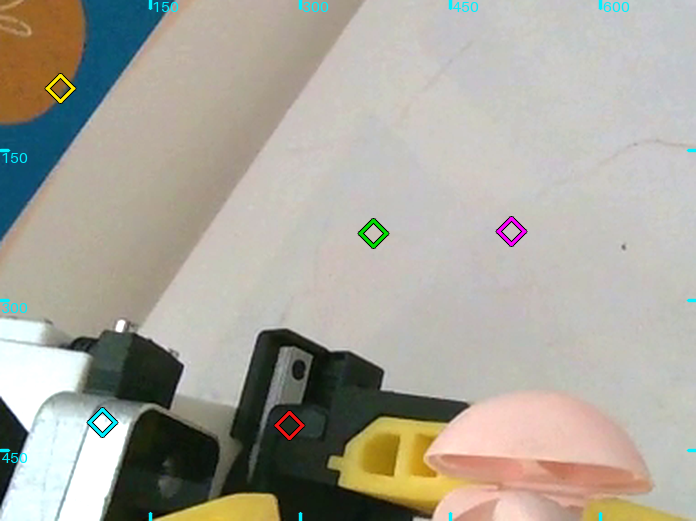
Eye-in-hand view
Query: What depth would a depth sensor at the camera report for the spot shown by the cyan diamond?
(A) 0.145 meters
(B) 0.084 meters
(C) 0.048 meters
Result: A
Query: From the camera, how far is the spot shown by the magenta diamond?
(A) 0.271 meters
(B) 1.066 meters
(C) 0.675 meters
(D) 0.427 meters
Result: D
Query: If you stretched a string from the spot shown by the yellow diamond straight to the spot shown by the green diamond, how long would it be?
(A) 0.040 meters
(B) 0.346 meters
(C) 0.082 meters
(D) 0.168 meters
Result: B
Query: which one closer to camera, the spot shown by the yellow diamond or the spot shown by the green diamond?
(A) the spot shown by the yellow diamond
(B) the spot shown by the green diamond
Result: B
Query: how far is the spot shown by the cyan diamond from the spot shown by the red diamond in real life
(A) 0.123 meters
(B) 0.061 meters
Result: B
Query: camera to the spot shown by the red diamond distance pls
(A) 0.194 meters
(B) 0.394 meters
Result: A
